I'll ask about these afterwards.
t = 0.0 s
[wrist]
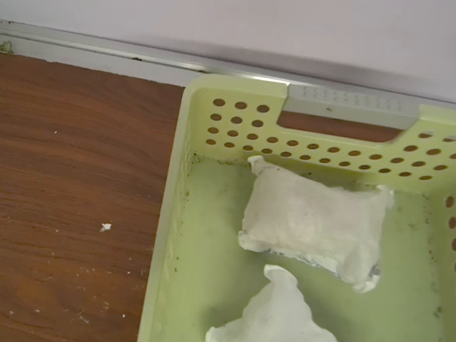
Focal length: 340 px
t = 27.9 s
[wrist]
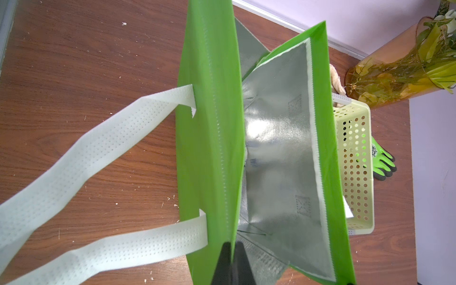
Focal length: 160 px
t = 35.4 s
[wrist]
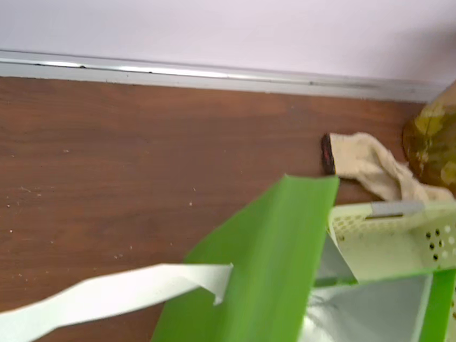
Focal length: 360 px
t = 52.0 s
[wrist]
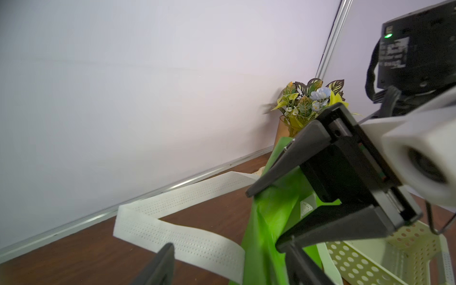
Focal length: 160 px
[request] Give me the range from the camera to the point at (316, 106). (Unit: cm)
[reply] 52 cm
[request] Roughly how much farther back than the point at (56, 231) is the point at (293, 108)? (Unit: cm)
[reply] 29 cm
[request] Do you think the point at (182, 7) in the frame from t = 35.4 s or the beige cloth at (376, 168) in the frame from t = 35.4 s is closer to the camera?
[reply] the point at (182, 7) in the frame from t = 35.4 s
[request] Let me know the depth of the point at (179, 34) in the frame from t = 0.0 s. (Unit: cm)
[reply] 32 cm
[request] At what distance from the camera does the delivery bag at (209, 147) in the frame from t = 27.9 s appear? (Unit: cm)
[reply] 11 cm
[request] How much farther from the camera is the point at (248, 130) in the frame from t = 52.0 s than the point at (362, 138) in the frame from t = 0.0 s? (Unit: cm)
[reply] 35 cm
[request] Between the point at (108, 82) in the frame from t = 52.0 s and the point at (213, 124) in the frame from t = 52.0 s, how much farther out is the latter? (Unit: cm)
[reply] 21 cm
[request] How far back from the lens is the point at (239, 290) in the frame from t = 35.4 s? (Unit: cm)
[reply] 19 cm
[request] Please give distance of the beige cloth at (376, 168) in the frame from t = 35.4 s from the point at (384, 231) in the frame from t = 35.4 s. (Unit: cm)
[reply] 9 cm
